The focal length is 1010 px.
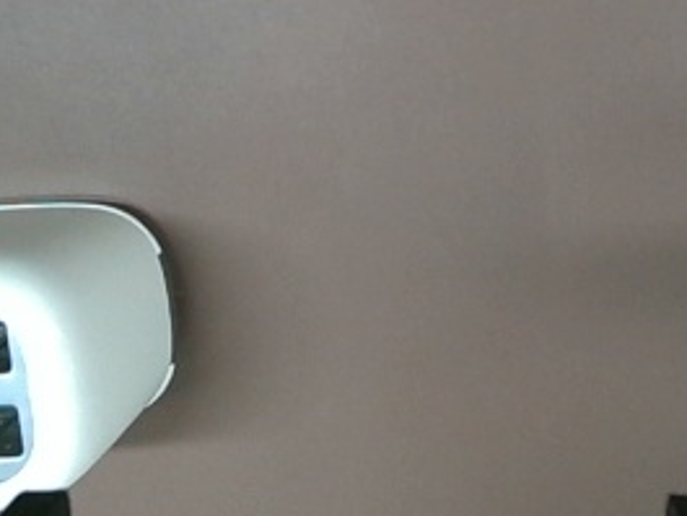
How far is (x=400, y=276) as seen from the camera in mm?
621

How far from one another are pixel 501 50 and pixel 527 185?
83mm

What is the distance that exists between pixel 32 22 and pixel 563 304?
36.6 centimetres

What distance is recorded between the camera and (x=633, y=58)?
57.9cm

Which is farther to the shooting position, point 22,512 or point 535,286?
point 535,286

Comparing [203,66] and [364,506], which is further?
[364,506]

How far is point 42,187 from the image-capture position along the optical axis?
63.4 centimetres

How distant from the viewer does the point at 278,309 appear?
634 millimetres

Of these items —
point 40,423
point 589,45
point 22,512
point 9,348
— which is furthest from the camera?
point 589,45

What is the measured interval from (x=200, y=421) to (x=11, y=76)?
24.3 cm

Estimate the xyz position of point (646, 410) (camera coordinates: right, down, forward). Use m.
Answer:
(0.190, 0.095, 0.622)

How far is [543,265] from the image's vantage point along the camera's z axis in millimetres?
611

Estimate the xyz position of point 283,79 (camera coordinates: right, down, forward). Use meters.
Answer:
(-0.035, -0.108, 0.604)

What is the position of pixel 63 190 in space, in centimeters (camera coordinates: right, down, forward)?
(-17.1, -4.2, 63.3)

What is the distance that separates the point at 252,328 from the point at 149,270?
76 mm

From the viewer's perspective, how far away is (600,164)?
594mm

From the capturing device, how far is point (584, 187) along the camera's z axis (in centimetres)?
59.8

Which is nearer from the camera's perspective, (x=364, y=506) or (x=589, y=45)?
(x=589, y=45)

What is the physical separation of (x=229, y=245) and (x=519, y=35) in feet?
0.716

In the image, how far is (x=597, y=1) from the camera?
22.62 inches

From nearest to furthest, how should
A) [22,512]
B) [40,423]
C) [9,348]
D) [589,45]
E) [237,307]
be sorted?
[22,512]
[40,423]
[9,348]
[589,45]
[237,307]

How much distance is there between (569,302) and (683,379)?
8.7cm

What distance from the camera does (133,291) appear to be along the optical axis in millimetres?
577
